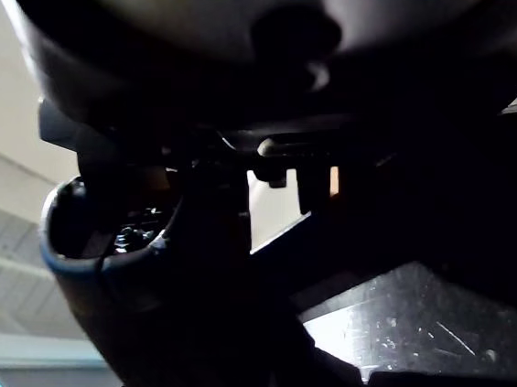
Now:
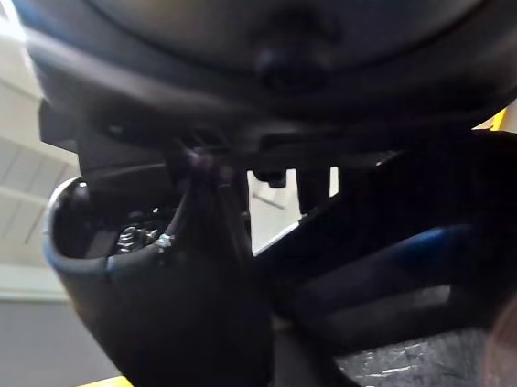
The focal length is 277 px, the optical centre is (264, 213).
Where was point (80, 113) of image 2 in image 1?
on the gripper
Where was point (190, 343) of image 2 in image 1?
on the gripper
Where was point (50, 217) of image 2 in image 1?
on the gripper
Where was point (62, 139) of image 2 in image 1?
on the gripper
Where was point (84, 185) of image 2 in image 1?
on the gripper
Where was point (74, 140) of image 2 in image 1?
on the gripper
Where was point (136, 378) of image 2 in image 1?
on the gripper
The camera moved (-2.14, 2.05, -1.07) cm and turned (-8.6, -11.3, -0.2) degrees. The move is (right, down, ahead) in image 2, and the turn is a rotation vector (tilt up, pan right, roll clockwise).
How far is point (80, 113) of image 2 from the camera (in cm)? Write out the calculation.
Same point in image 1: it moves with the camera, so can't triangulate
Estimated depth ≈ 5.8 cm
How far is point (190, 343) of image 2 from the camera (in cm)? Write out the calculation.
Same point in image 1: it moves with the camera, so can't triangulate
Estimated depth ≈ 6.3 cm
